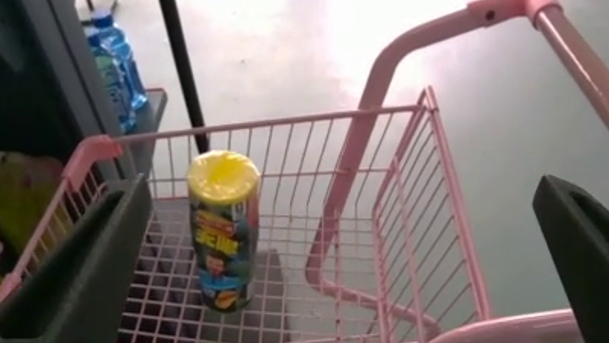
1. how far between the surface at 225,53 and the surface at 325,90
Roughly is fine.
0.5m.
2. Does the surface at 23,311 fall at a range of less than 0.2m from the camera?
Yes.
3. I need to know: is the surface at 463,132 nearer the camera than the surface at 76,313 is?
No.
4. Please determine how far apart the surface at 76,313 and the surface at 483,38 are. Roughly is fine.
2.3m.
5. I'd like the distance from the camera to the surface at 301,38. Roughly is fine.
2.3m.
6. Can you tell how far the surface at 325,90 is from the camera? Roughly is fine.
2.0m.
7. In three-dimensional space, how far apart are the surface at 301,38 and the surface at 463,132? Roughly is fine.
0.9m.
